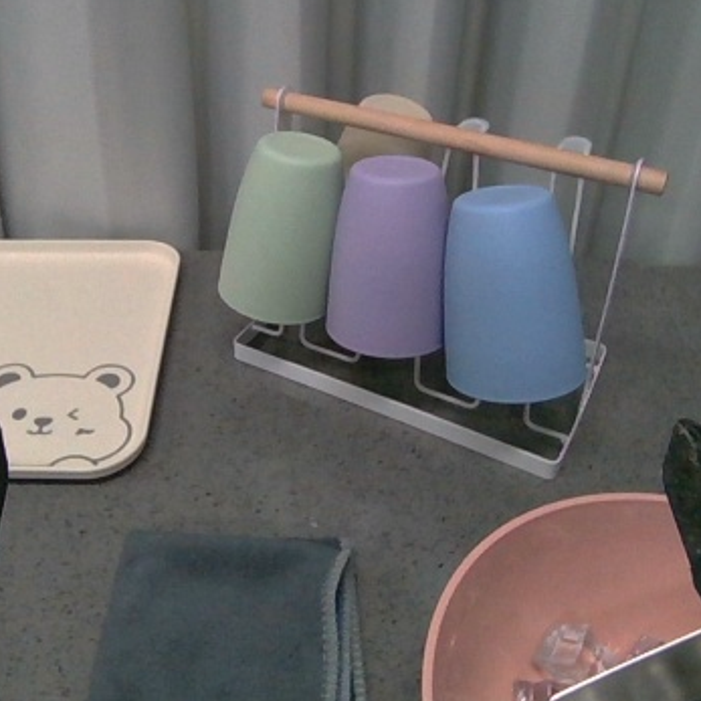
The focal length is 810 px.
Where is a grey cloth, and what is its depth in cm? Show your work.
Location: (223, 633)
Edges: (102, 632), (358, 632)
Size in the image = 358 − 102 = 256 px
True size ≈ 12.2 cm
Depth = focal length × true size ÷ size in the image = 810 × 12.2 ÷ 256 = 38.6 cm
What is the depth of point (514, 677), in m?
0.331
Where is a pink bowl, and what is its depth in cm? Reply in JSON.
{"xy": [576, 617], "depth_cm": 34.4}
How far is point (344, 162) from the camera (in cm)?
49.1
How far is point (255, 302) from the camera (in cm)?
51.8
